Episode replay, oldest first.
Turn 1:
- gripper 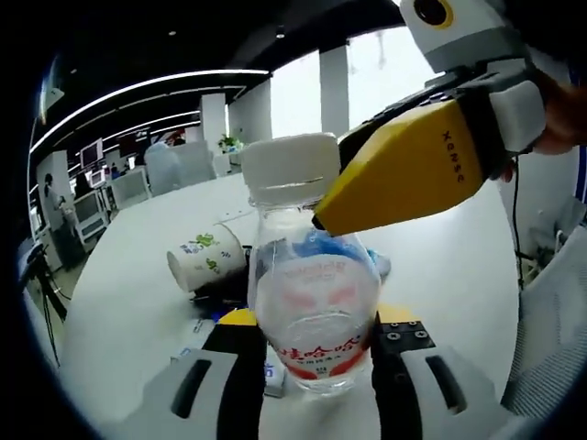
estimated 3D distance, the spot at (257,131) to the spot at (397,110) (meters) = 5.4
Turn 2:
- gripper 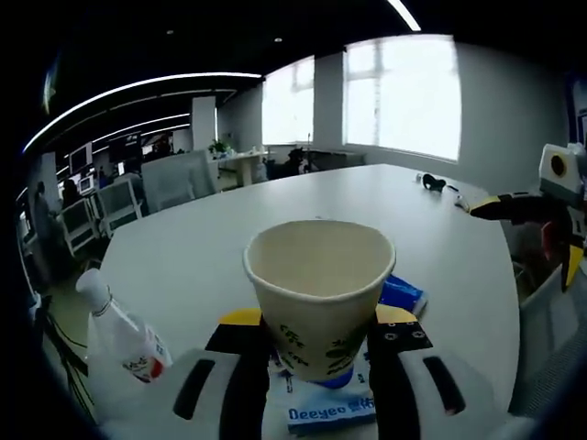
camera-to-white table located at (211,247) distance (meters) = 0.4
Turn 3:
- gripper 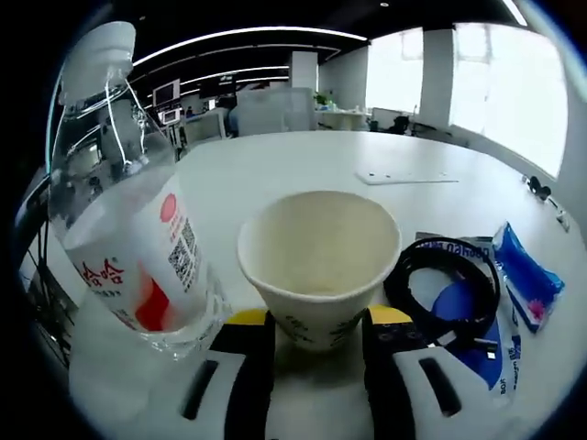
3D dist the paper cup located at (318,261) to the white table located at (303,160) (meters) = 0.3
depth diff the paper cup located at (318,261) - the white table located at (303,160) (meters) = -0.3
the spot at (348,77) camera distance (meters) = 3.9
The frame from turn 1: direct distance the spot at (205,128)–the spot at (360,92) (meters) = 4.3
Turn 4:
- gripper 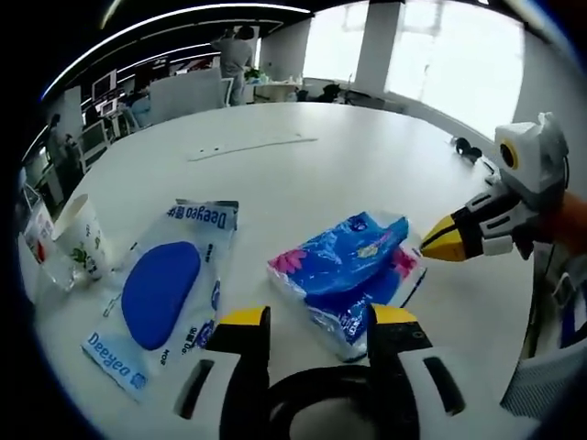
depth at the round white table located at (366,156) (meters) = 0.4
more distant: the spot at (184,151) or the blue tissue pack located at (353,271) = spot at (184,151)
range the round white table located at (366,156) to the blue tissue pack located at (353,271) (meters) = 0.3
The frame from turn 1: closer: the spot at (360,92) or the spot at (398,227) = spot at (398,227)
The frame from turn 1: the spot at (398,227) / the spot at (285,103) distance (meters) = 4.2
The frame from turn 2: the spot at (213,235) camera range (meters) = 0.5
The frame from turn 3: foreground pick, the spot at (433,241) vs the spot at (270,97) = spot at (433,241)
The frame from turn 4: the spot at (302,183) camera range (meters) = 0.3
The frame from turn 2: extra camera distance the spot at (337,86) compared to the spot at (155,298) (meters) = 2.2
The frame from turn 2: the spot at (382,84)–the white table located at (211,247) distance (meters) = 2.8
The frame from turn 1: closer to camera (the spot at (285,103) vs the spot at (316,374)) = spot at (316,374)
